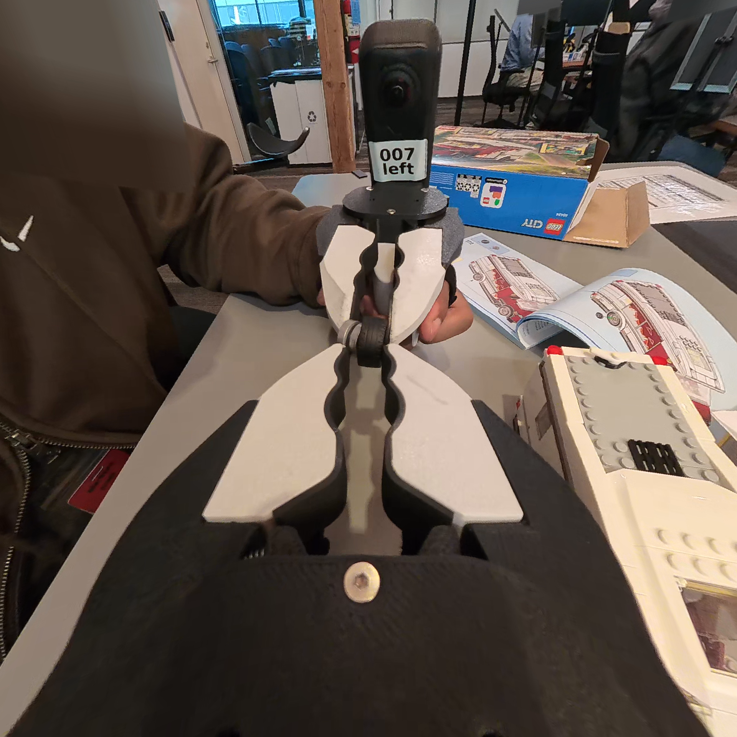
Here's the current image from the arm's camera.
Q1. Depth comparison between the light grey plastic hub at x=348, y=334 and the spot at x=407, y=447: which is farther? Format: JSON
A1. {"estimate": "light grey plastic hub at x=348, y=334"}

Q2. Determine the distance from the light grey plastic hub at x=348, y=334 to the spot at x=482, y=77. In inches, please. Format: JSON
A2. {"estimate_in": 246}

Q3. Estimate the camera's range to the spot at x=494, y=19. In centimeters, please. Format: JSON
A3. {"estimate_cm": 293}

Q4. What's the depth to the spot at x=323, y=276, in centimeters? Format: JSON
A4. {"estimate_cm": 17}

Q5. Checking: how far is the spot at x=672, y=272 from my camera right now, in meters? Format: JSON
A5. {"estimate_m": 0.36}

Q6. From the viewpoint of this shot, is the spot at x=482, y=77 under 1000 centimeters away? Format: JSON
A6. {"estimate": true}

